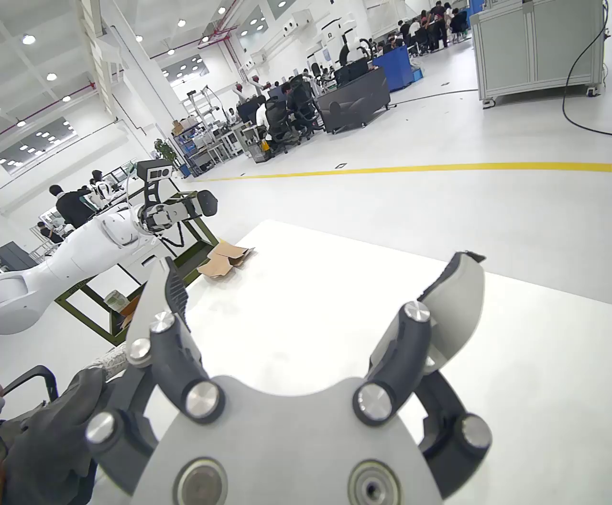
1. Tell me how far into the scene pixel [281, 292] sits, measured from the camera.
roughly 53 cm
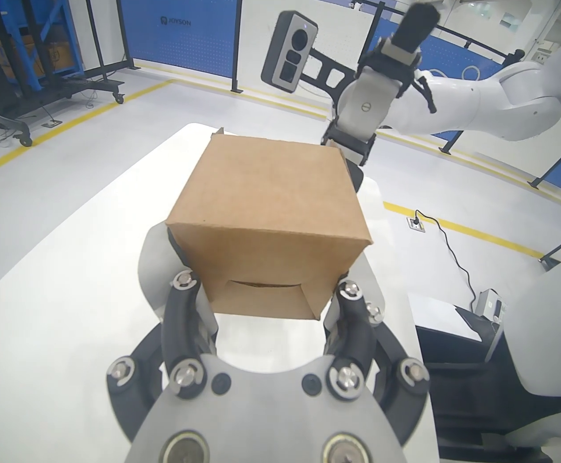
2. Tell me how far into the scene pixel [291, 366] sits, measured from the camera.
roughly 26 cm
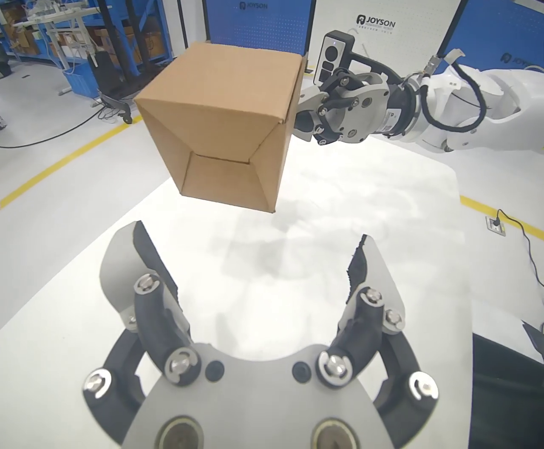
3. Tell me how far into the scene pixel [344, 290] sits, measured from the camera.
roughly 31 cm
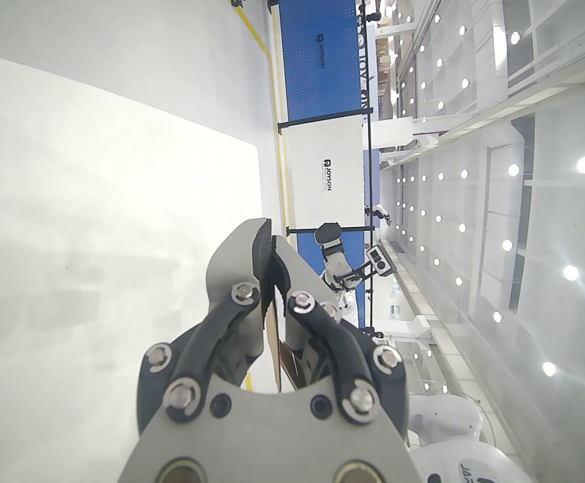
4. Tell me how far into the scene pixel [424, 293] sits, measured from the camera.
roughly 695 cm
